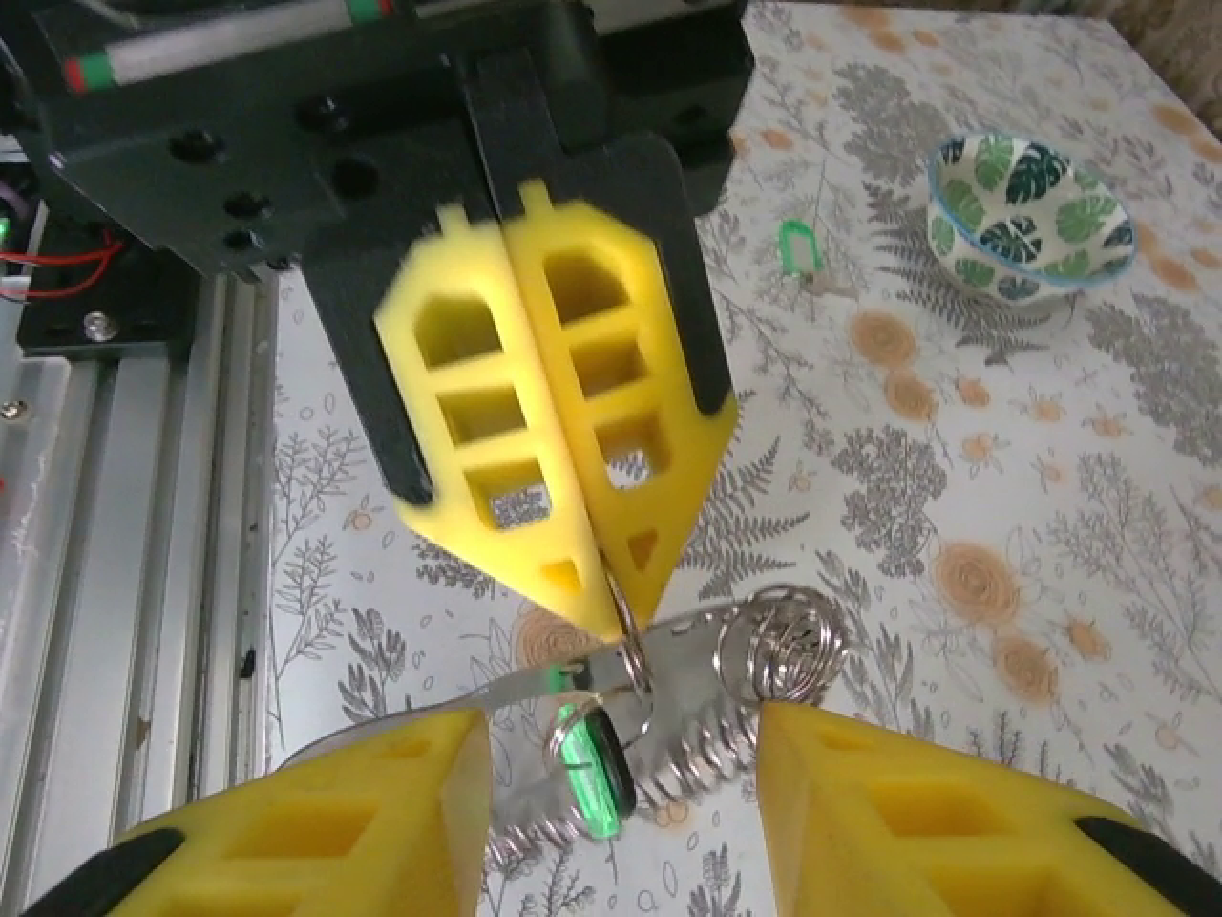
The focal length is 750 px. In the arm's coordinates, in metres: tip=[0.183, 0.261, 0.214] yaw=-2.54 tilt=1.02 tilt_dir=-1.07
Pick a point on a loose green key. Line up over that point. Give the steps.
Loose green key: at (797, 243)
Going straight down, the gripper lands at: (526, 868)
Offset right in the picture ≈ 0.145 m
Offset up in the picture ≈ 0.331 m
Picture right, in the arm's axes = (cos(yaw), sin(yaw)) = (cos(-2.54), sin(-2.54)) = (-0.824, -0.566)
Picture up, in the arm's axes = (-sin(yaw), cos(yaw)) = (0.566, -0.824)
Move = offset right · picture right + offset up · picture up = 0.145 · (-0.824, -0.566) + 0.331 · (0.566, -0.824) = (0.068, -0.355) m
Goal = tip + move = (0.183, 0.261) + (0.068, -0.355) = (0.251, -0.094) m
Length of the move = √(0.068² + (-0.355)²) = 0.361 m
Lined up before the move (within 0.02 m)? 0.361 ≥ 0.02, so no
